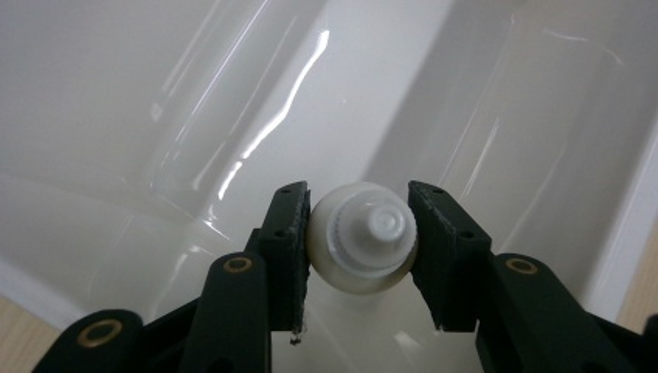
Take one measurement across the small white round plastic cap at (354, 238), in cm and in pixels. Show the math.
Physical size ≈ 2.8 cm
Edges: (309, 238), (416, 238)
Size in pixels = 416 − 309 = 107 px
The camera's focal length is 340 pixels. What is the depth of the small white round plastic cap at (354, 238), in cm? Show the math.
Distance = focal length × physical size ÷ size in pixels = 340 × 2.8 ÷ 107 = 8.9 cm
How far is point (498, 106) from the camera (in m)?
0.208
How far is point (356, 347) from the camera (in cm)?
18.5
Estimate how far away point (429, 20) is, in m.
0.216
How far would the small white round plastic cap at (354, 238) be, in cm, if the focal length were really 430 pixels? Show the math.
Distance = focal length × physical size ÷ size in pixels = 430 × 2.8 ÷ 107 = 11.3 cm
